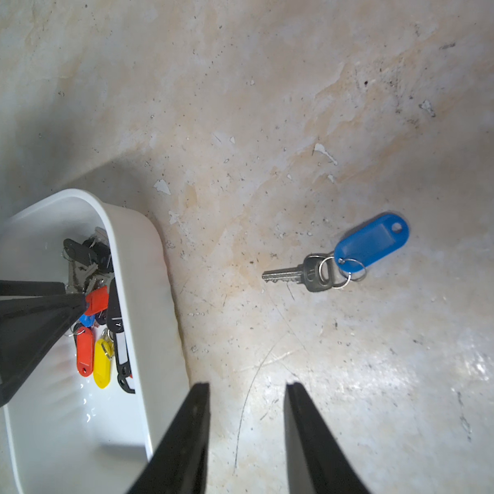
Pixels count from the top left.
Q1. Shift the hand to face the blue tag at (372, 245): how much over and up or down?
A) right: 3 inches; up: 0 inches
B) left: 3 inches; up: 0 inches
A1. A

Q2. What distance along the pointing axis separates the jaws from the blue tag at (372, 245)? No need to be exact.
A2. 4 inches

